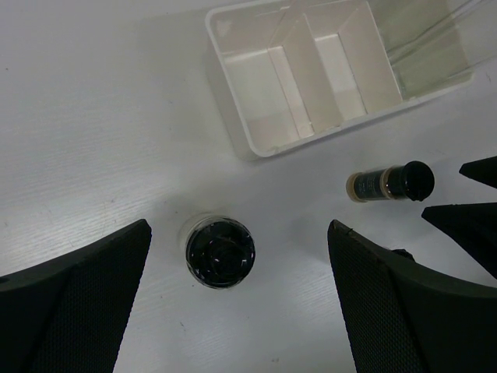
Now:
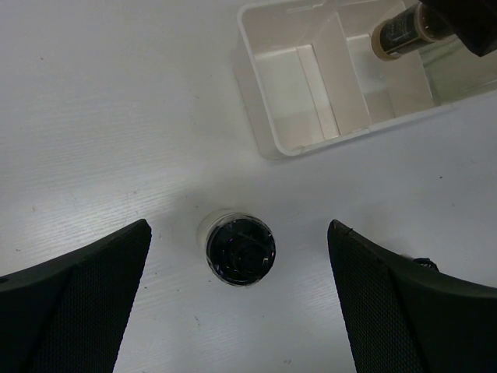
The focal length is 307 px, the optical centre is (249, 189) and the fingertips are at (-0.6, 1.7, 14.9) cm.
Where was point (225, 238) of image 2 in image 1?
[203, 242]
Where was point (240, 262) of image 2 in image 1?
[218, 265]
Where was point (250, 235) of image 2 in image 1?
[229, 237]
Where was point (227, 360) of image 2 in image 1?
[215, 363]
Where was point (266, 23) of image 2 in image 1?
[234, 27]
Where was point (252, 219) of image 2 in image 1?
[229, 222]
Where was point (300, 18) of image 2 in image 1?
[268, 20]
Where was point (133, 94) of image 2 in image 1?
[105, 102]
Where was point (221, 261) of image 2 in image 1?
[201, 265]
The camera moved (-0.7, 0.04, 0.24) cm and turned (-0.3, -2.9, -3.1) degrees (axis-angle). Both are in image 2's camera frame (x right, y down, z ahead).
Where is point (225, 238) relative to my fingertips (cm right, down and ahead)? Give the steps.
In image 1: (203, 242)
Lens distortion: small
With the camera's turn undone = (203, 242) rotated by (0.3, 2.9, 3.1) degrees = (216, 238)
Shift in x = 216 − 225 = -9 px, too small to triangulate
Depth by eye ≈ 23.7 cm
Right of the camera = (x − centre x) × depth ÷ focal length = (225 − 249) × 23.7 ÷ 307 = -1.9 cm
Down from the camera = (y − centre y) × depth ÷ focal length = (238 − 189) × 23.7 ÷ 307 = 3.8 cm
From the fingertips = (right, down, depth) − fingertips = (-1.9, 3.8, 23.7) − (-0.6, 1.7, 14.9) = (-1.3, 2.1, 8.8) cm
Between the fingers? no
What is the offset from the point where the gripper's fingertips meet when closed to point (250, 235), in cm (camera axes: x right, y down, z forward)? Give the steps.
In image 1: (229, 237)
Lens distortion: small
With the camera's turn undone = (229, 237) rotated by (0.3, 2.9, 3.1) degrees = (242, 235)
Shift in x = 242 − 250 = -8 px, too small to triangulate
Depth by eye ≈ 24.3 cm
Right of the camera = (x − centre x) × depth ÷ focal length = (250 − 249) × 24.3 ÷ 307 = 0.1 cm
Down from the camera = (y − centre y) × depth ÷ focal length = (235 − 189) × 24.3 ÷ 307 = 3.6 cm
From the fingertips = (right, down, depth) − fingertips = (0.1, 3.6, 24.3) − (-0.6, 1.7, 14.9) = (0.7, 1.9, 9.4) cm
Between the fingers? no
